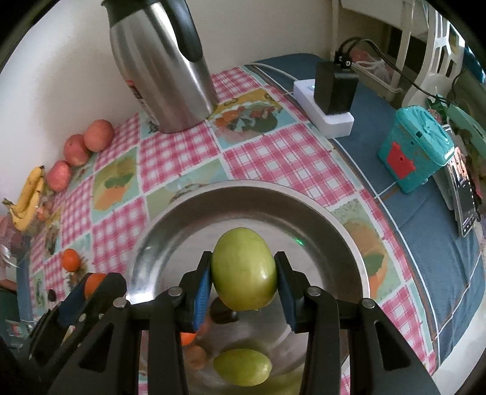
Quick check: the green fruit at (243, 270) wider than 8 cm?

no

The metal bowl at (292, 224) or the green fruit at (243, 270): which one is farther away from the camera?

metal bowl

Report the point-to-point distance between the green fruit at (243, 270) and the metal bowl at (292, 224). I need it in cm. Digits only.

9.7

